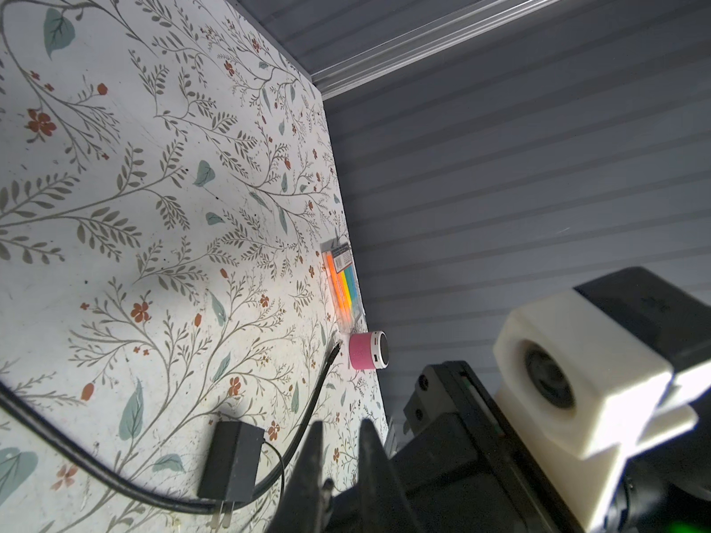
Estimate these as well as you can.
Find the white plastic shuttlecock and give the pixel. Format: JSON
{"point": null}
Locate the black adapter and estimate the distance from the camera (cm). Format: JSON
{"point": [229, 461], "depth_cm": 22}
